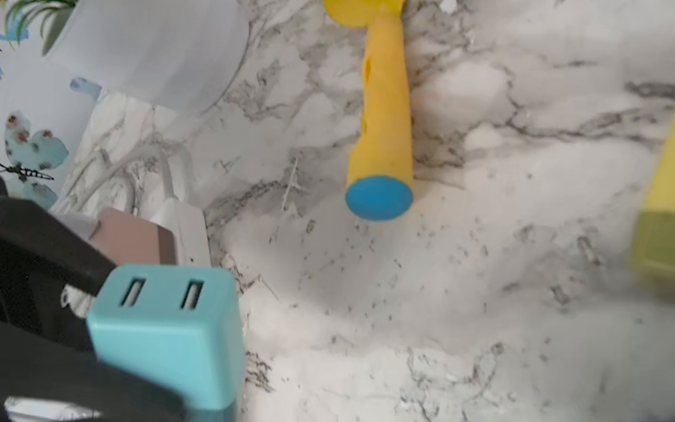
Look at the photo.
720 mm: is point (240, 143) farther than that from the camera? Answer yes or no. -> no
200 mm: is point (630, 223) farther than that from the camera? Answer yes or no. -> no
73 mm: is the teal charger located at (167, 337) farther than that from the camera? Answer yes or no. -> yes
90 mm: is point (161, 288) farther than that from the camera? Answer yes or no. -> yes
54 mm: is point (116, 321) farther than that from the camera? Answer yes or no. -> yes
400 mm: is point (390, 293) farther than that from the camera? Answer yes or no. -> no
